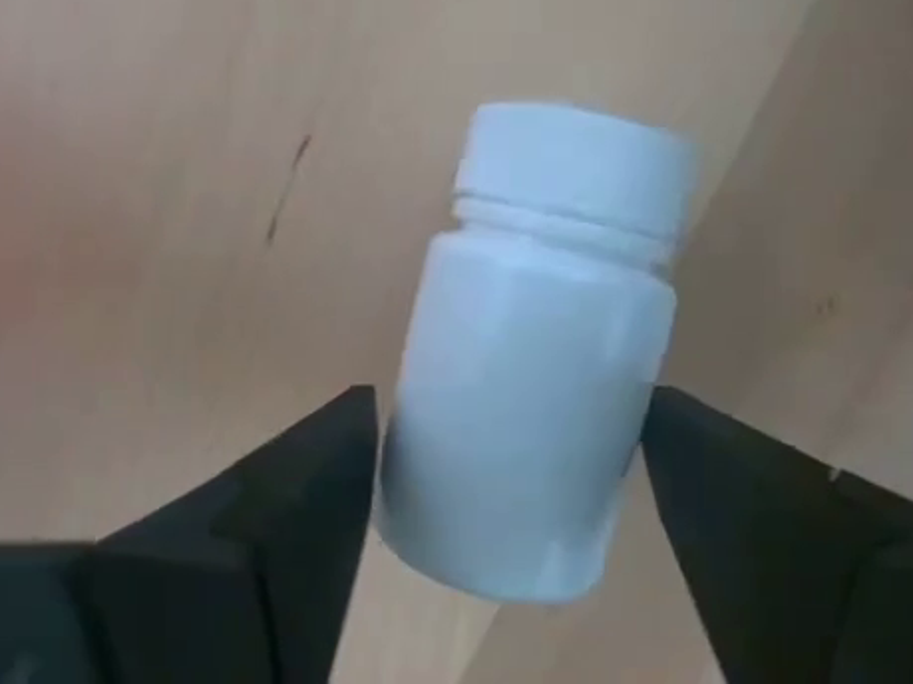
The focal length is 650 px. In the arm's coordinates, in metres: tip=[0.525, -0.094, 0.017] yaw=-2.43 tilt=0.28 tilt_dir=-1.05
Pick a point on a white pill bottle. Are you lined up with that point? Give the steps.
White pill bottle: at (536, 346)
Going straight down, the gripper lands at: (508, 435)
Offset right in the picture: about 0.000 m
Offset up in the picture: about 0.018 m
Picture right, in the arm's axes = (cos(yaw), sin(yaw)) = (cos(-2.43), sin(-2.43)) = (-0.757, -0.653)
Picture up, in the arm's axes = (-sin(yaw), cos(yaw)) = (0.653, -0.757)
Move = offset right * picture right + offset up * picture up = 0.000 * (-0.757, -0.653) + 0.018 * (0.653, -0.757) = (0.012, -0.014) m
New position = tip + move = (0.525, -0.094) + (0.012, -0.014) = (0.537, -0.108) m
Length of the move = sqrt(0.012^2 + (-0.014)^2) = 0.018 m
Lined up (within 0.02 m)? 0.018 < 0.02, so yes
